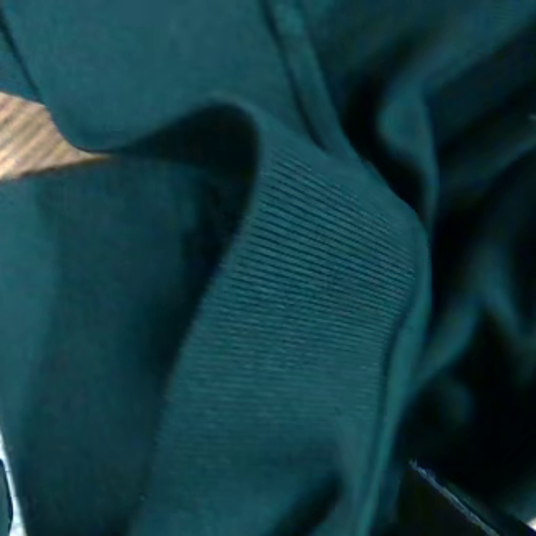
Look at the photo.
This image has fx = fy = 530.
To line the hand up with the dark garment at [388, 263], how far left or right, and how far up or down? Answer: right by 3.6 centimeters, up by 3.1 centimeters
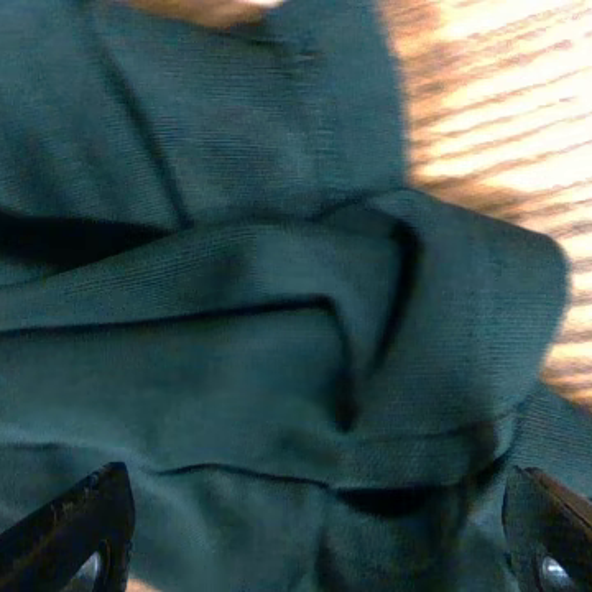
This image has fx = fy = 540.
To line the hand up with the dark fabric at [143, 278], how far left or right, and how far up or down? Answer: left by 4.1 centimeters, up by 2.5 centimeters
